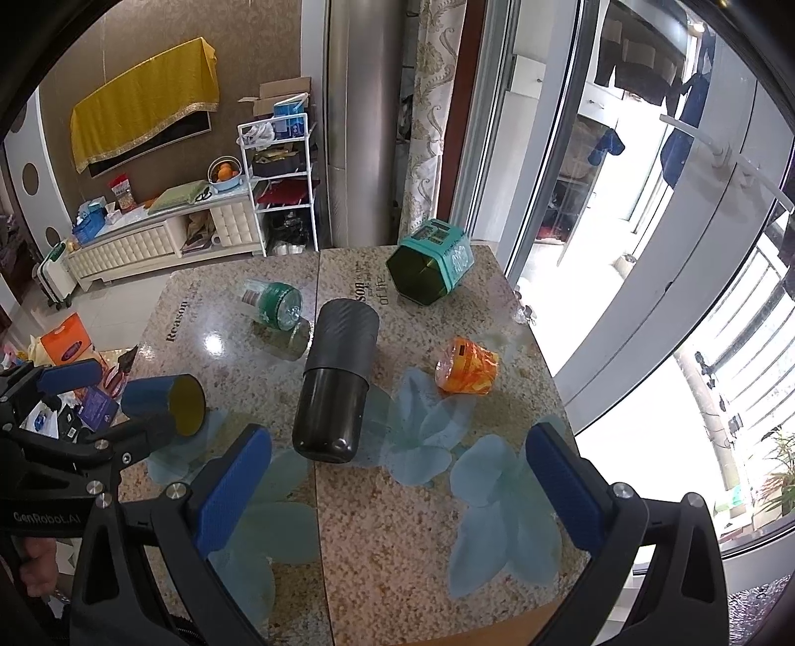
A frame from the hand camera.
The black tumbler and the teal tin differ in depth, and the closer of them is the black tumbler.
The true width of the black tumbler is 6.9cm.
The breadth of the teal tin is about 13.2cm.
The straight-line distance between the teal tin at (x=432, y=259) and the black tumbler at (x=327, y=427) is 24.4cm.
